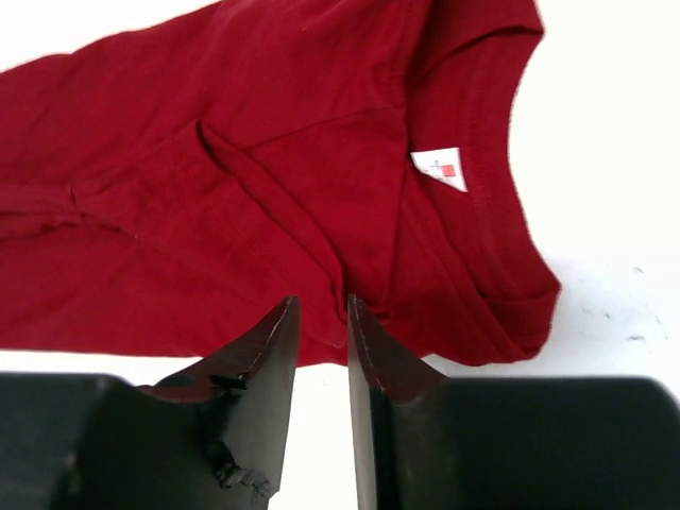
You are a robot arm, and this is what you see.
Operator: Guess how far the spot at pixel (537, 339) is from the lens. In cm, please.
Robot: About 22.3 cm.
Operator: Judging from the image, how far is the ribbed neckline @ (494, 128) from the small white label @ (438, 168), in cm?
Robot: About 3.5 cm.
Operator: Depth reading at the small white label @ (438, 168), in cm?
Robot: About 22.1 cm.
Operator: At what distance from the camera does the ribbed neckline @ (494, 128) appear, in cm?
Robot: About 21.4 cm.
Operator: Which of the spot at pixel (241, 204) or the spot at pixel (342, 37) is the shorter distance from the camera?
Robot: The spot at pixel (342, 37).
